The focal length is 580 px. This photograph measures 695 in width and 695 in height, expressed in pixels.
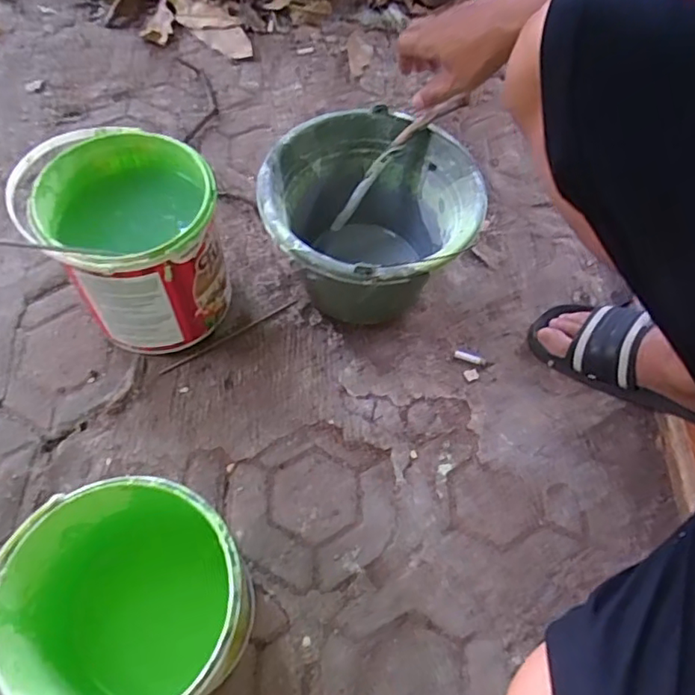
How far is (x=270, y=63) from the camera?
0.971 m

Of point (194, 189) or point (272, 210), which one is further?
point (194, 189)

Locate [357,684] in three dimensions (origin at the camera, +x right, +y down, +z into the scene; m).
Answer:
(0.010, 0.330, 0.571)

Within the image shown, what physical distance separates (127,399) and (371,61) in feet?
2.229

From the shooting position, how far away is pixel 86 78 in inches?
36.88

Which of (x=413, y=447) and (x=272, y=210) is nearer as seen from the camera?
(x=272, y=210)

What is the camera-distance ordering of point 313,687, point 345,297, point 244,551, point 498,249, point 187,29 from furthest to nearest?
point 187,29
point 498,249
point 345,297
point 244,551
point 313,687

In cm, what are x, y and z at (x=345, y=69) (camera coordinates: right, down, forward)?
(-0.3, -45.9, 96.4)

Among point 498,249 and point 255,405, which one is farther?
point 498,249

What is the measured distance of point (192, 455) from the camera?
2.199 feet

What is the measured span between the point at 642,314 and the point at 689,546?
0.378m

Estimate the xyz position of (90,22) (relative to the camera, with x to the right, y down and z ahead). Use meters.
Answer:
(-0.443, -0.559, 1.004)

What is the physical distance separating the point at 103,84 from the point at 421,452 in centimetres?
76.7

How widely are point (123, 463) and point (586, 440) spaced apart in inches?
21.09

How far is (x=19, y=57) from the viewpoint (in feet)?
3.174

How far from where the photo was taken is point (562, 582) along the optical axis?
0.616 meters

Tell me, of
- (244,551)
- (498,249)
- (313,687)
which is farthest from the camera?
(498,249)

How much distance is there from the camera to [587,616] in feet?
1.117

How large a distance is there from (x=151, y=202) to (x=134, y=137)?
0.087m

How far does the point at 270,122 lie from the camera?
3.002 ft

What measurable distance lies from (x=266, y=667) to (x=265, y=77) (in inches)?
33.55

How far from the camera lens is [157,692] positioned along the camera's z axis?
594 mm

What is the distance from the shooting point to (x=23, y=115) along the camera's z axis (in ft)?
2.990
